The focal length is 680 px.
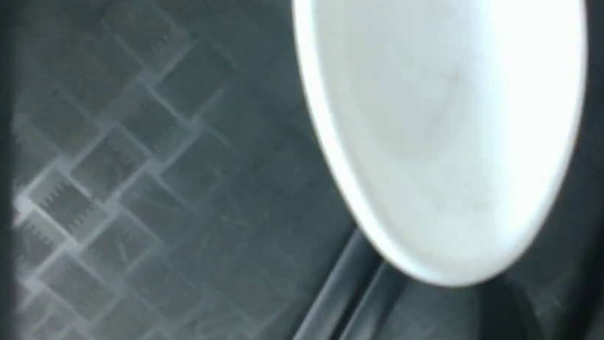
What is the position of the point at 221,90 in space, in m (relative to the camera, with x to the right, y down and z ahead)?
(-0.014, -0.014, 0.122)

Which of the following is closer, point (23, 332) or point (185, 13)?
point (185, 13)

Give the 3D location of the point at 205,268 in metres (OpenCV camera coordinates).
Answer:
(-0.018, 0.019, 0.132)

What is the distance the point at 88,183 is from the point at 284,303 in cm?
4.3

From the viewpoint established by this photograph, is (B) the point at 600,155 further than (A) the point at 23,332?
No

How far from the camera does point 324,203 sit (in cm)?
12.5

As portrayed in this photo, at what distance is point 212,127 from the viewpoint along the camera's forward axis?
0.408ft

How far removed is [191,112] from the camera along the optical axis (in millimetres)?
124

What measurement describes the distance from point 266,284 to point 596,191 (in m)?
0.064

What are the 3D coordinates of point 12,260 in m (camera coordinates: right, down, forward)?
(-0.055, 0.017, 0.136)

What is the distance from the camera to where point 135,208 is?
131 mm

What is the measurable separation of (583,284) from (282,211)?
59 mm

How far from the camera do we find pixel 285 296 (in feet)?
0.431

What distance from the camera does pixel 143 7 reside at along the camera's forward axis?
12.0cm

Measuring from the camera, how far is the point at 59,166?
0.130 metres

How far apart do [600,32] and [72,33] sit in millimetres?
92

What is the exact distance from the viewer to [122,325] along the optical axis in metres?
0.137

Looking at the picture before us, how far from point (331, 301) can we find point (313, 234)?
0.014m

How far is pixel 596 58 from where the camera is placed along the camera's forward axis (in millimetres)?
116

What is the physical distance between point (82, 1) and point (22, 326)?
0.065 meters
